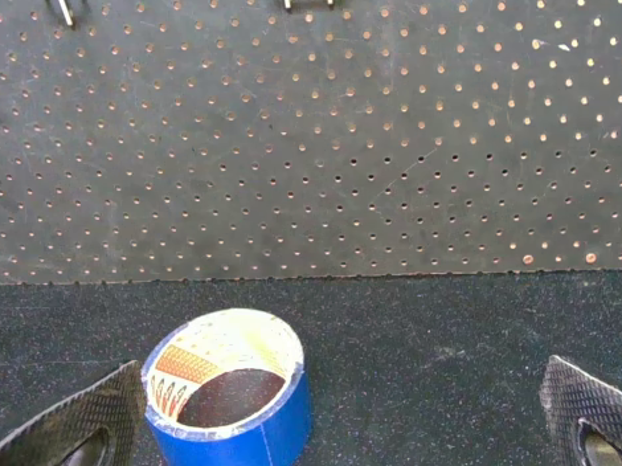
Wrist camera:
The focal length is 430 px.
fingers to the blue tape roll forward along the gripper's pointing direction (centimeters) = 6.7
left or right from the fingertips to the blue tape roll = left
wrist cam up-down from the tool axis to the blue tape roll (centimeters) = down 12.0
